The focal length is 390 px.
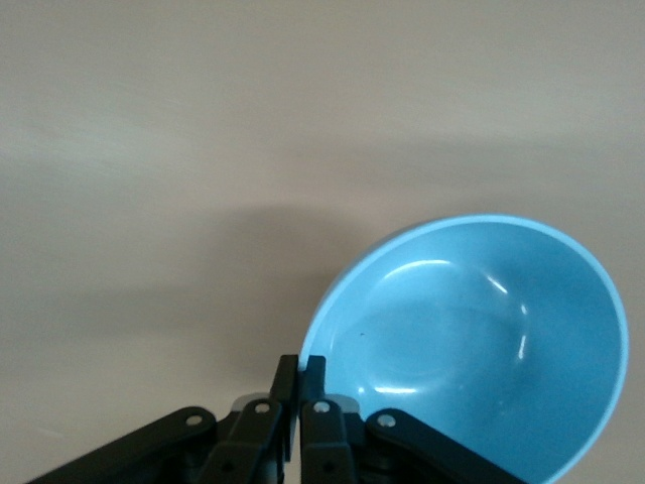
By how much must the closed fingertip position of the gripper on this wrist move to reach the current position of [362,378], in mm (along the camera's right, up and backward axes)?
(28, -2, -26)

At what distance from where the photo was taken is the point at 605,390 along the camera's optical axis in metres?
0.154

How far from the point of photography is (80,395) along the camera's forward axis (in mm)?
282

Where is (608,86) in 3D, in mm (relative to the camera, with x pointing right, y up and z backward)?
(198, 112, -271)

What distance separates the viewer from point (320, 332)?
0.174m

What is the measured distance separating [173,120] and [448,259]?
0.188 m

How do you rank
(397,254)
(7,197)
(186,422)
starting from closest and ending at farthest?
(186,422)
(397,254)
(7,197)

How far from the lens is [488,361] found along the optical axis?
18.9cm

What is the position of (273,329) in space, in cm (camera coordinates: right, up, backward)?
(-3.8, -6.1, -28.6)

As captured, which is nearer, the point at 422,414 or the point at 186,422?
the point at 186,422

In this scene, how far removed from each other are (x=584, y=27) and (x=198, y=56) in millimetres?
255

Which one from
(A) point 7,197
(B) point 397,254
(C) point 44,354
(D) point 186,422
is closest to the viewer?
(D) point 186,422

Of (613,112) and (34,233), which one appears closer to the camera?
(34,233)

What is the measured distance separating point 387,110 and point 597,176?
0.545ft

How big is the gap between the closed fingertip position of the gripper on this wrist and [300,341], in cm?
12.7

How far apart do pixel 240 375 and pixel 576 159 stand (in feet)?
0.963

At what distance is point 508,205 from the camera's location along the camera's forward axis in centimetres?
28.3

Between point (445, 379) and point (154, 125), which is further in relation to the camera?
point (154, 125)

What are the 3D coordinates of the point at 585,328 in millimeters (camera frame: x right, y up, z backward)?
(109, -34, -162)

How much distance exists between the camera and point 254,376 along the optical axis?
0.293 metres

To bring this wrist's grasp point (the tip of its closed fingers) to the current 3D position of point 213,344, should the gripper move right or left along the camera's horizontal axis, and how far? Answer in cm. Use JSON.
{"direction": "left", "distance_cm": 7.2}

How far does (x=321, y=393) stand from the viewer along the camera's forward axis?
5.22 inches

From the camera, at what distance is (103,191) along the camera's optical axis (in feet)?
0.824

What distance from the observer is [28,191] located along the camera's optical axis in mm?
246

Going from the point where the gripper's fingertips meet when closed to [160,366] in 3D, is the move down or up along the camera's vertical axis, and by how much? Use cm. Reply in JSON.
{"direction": "down", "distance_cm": 2.5}

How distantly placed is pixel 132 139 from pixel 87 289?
0.350 ft
